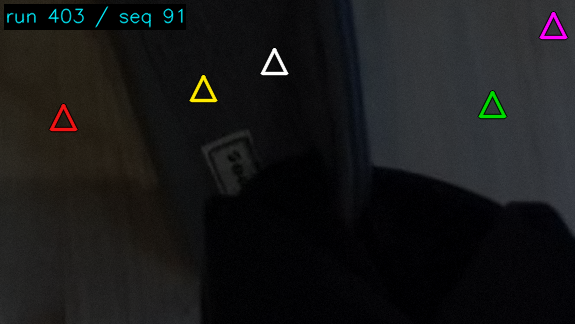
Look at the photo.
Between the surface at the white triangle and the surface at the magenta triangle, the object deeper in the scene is the surface at the magenta triangle.
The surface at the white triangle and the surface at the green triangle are 18 cm apart.
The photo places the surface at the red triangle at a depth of 24 cm.
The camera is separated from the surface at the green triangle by 34 cm.
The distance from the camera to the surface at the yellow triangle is 21 cm.
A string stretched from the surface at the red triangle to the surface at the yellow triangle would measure 7 cm.
